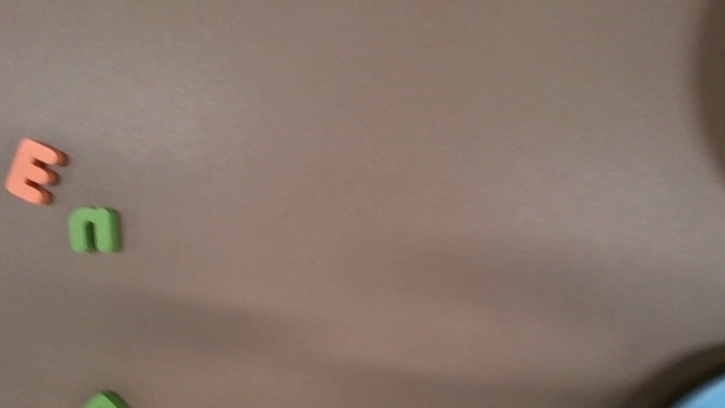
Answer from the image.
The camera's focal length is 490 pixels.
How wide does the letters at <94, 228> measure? approx. 1.1 inches
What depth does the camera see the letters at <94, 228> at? approx. 10.8 inches
